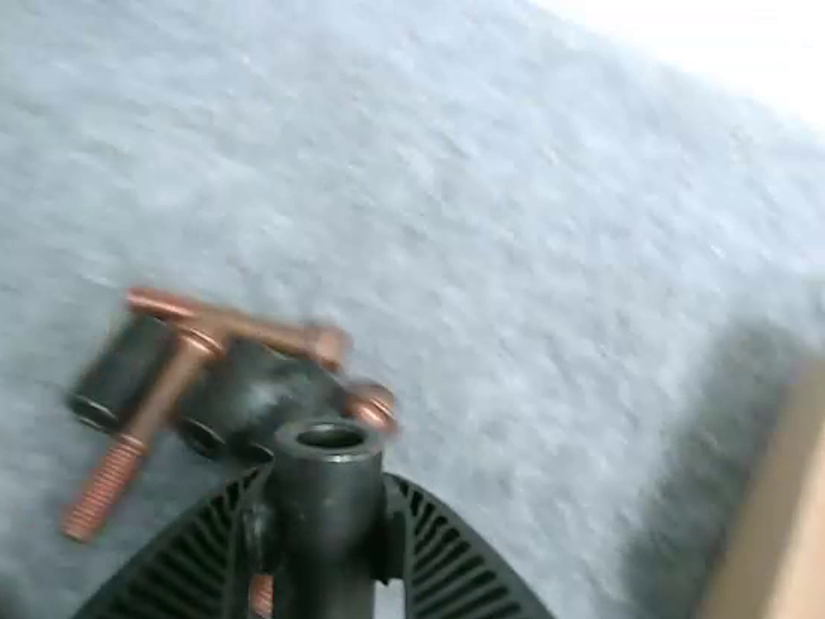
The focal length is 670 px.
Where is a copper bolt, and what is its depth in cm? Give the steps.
Position in the image: (201, 340)
Opposite edges: (66, 534), (213, 326)
Span in the image = √((213 - 66)² + (534 - 326)²) = 255 px
Real span ≈ 7.2 cm
Distance from the camera = focal length × real span / span in the image = 670 × 7.2 / 255 = 18.9 cm
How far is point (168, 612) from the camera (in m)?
0.088
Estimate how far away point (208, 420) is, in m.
0.192
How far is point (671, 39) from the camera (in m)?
0.397
